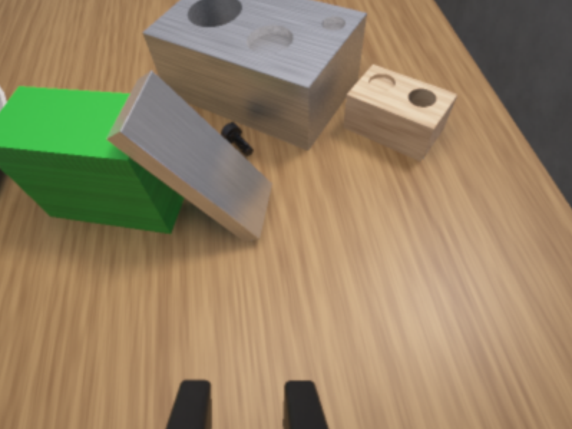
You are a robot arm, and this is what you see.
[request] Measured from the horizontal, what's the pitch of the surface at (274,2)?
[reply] 0 degrees
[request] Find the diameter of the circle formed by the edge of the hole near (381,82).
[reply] 0.7 in
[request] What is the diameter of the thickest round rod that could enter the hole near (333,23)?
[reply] 0.7 in
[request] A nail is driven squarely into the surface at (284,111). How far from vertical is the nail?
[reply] 90 degrees
